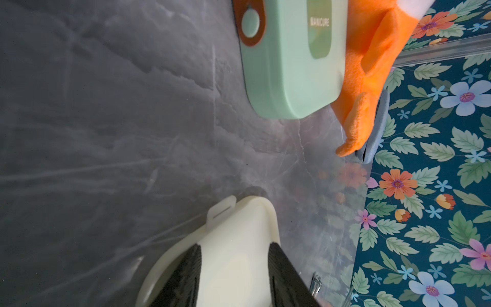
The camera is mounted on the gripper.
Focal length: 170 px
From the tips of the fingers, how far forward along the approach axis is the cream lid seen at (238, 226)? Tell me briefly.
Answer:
About 2.3 cm along the axis.
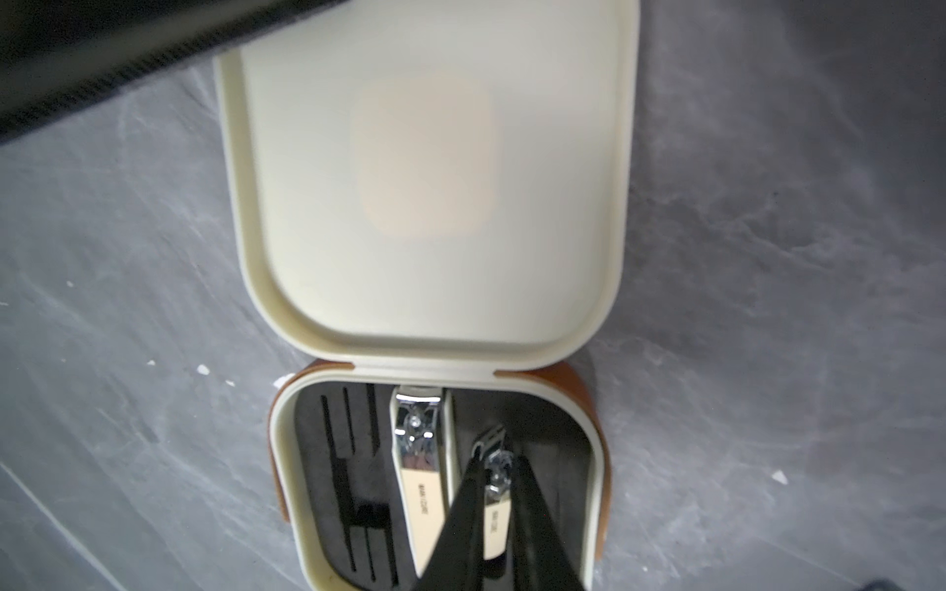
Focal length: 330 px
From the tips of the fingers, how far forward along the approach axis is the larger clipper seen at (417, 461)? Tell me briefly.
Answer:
About 0.7 cm along the axis.
